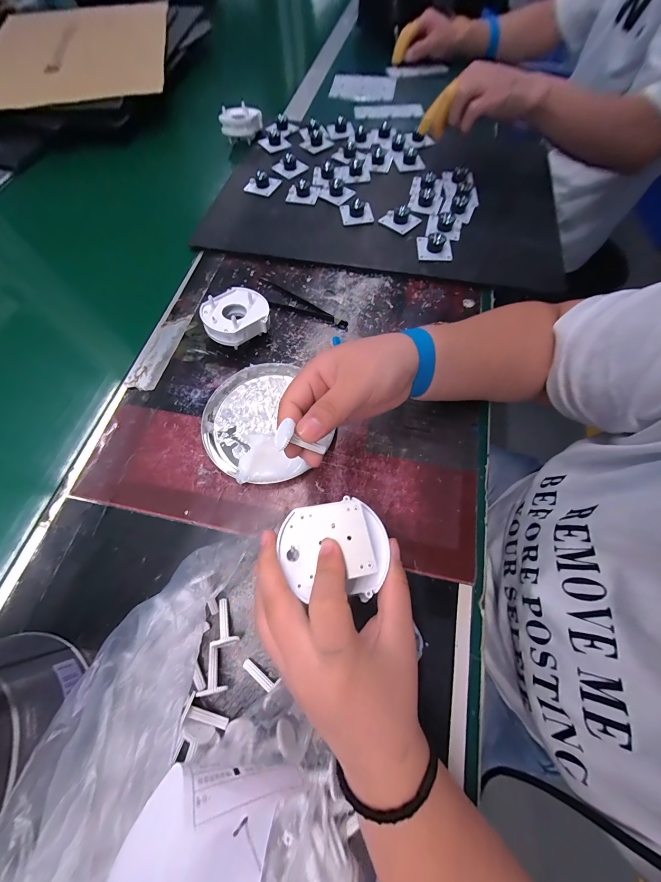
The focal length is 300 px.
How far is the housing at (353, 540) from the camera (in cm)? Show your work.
Edges: (276, 550), (390, 550)
Actual size parallel to the image plane ~ 7.0 cm
Size in the image = 390 - 276 = 114 px
Distance = focal length * actual size / size in the image = 300 * 7.0 / 114 = 18.4 cm
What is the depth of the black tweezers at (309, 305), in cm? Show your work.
Edges: (261, 281), (348, 325)
Actual size parallel to the image plane ~ 11.7 cm
Size in the image = sqrt((348 - 261)**2 + (325 - 281)**2) = 97 px
Distance = focal length * actual size / size in the image = 300 * 11.7 / 97 = 36.2 cm
